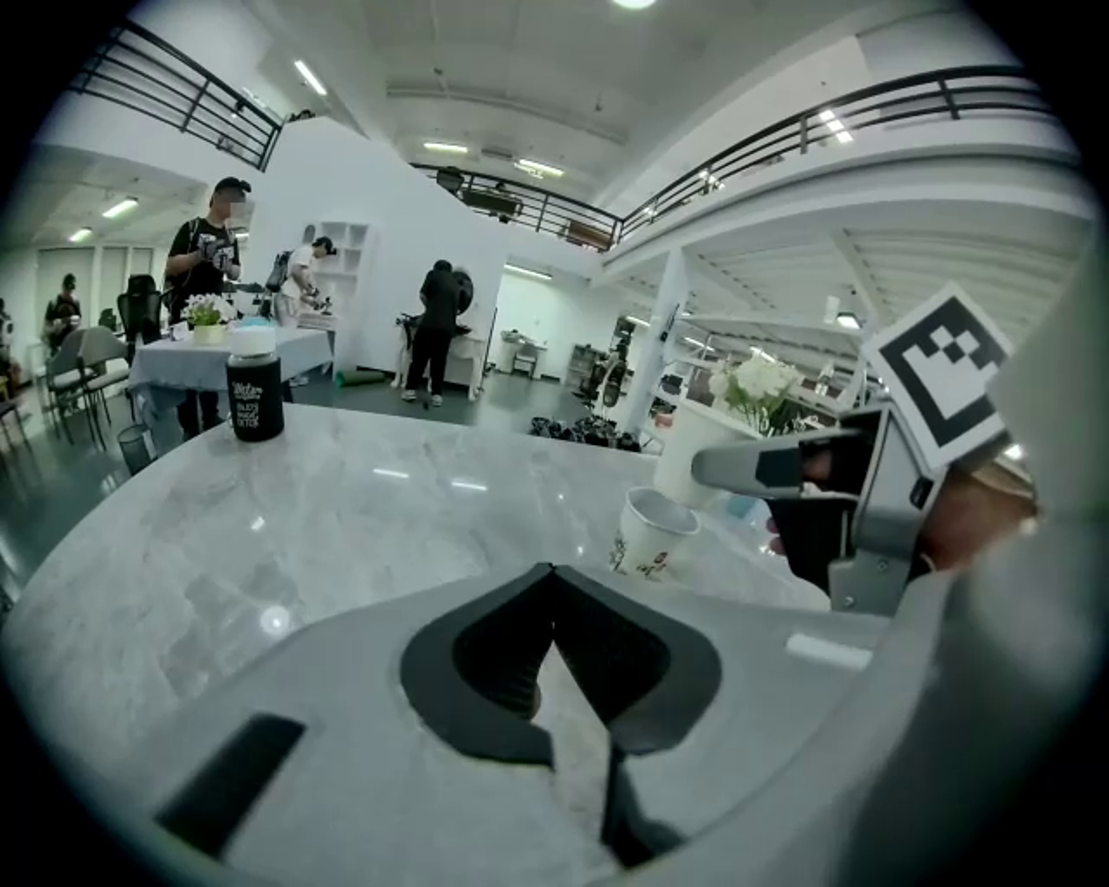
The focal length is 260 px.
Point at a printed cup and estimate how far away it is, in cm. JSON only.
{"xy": [655, 536], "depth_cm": 21.0}
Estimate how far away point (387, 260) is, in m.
2.495
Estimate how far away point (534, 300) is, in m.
4.909
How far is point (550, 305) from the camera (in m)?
5.016
